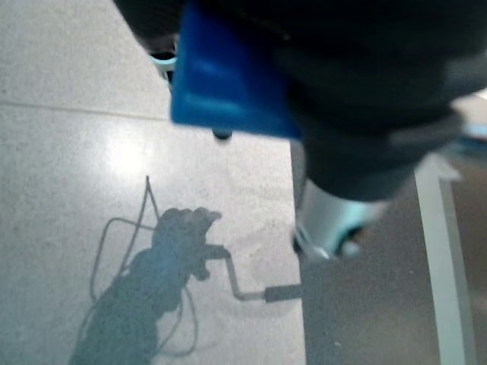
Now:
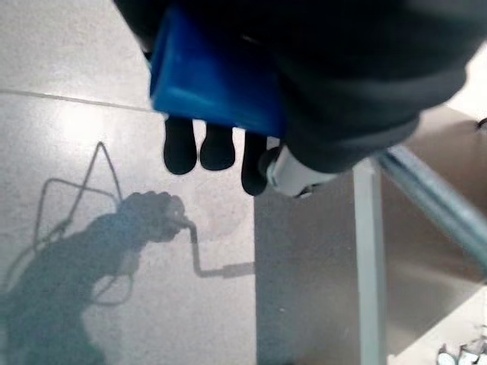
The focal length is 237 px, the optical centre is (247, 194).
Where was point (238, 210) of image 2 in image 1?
[279, 222]
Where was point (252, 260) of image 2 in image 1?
[297, 281]
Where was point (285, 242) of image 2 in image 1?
[335, 261]
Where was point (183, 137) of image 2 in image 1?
moved
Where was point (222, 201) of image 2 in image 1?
[261, 213]
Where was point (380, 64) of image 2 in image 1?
on the gripper
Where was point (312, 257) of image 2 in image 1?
[368, 280]
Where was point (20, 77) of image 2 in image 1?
[69, 95]
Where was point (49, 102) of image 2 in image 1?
[94, 117]
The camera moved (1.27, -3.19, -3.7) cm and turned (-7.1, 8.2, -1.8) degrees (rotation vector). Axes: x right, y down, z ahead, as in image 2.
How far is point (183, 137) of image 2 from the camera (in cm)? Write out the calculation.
Same point in image 1: it moved, so can't triangulate
Depth by eye ≈ 12.7 cm
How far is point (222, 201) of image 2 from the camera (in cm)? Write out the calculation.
Same point in image 1: (261, 213)
Lens distortion: small
With the camera's turn undone = (261, 213) rotated by (7.1, -8.2, 1.8) degrees = (227, 183)
Parallax in y = 183 - 201 = -18 px
Pixels from centre = 183 - 194 = -11 px
Depth = (focal length × move down - pixels from centre × move ahead) / parallax = (237 × (-3.19) - (-11) × (-3.7)) / (-18) = (-756.03 - 40.7) / (-18) = -796.73 / (-18) = 44.3 cm
